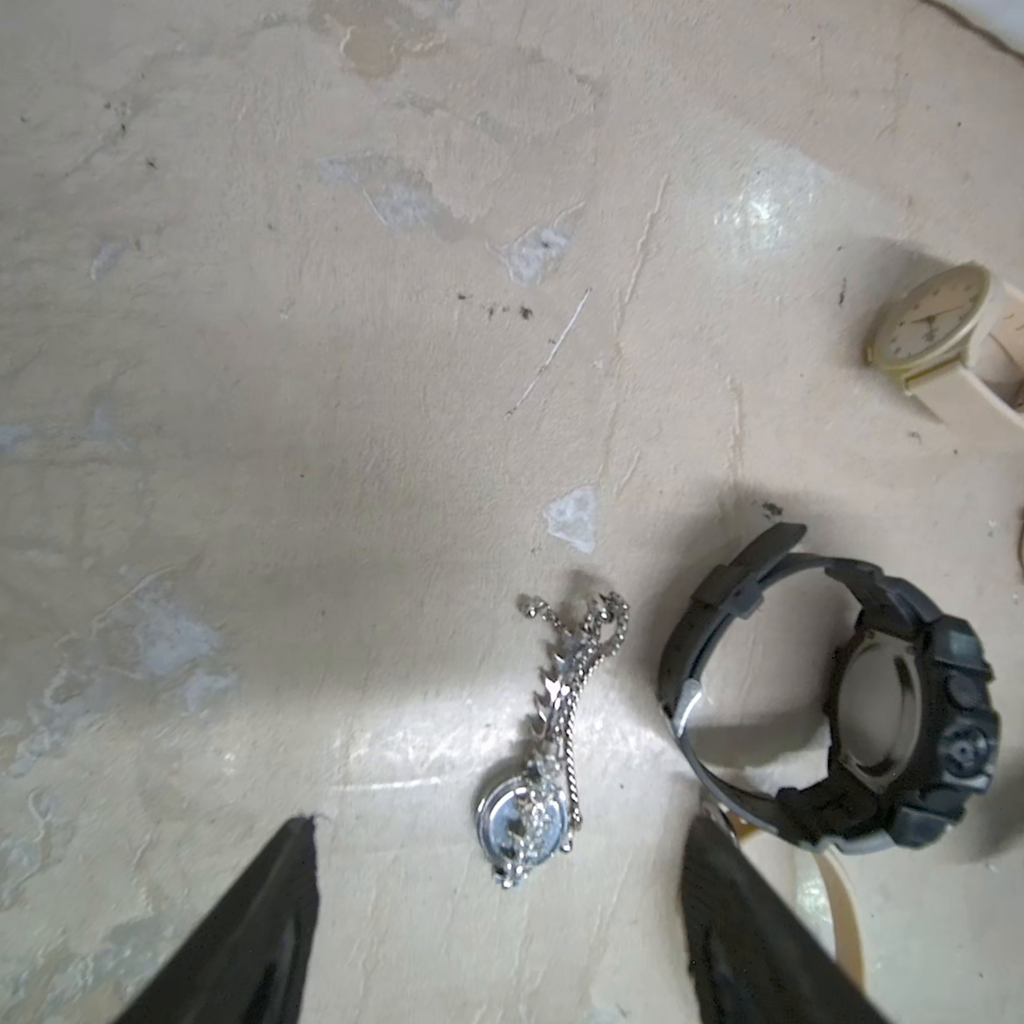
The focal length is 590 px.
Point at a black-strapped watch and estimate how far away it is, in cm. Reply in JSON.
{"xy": [912, 719], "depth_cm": 14.7}
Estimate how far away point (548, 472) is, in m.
0.165
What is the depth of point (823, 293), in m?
0.179
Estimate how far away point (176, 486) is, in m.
0.147
